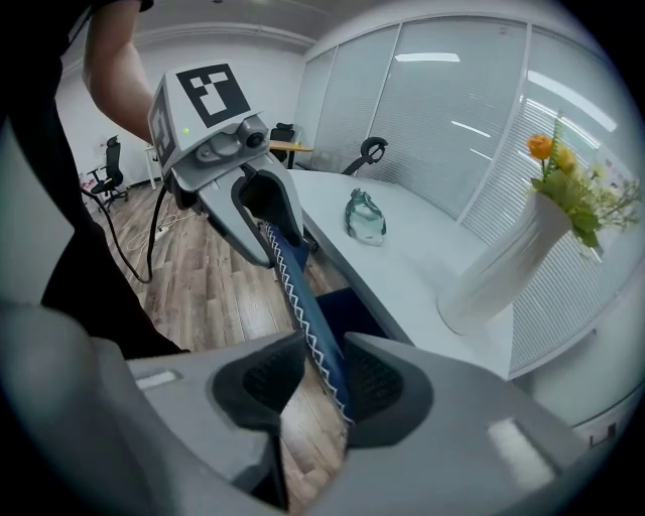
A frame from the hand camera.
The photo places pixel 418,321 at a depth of 20.1cm.
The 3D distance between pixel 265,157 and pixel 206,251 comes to 136.9cm.
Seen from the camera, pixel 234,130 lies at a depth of 9.7cm.
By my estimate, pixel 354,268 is 25.9cm from the camera.
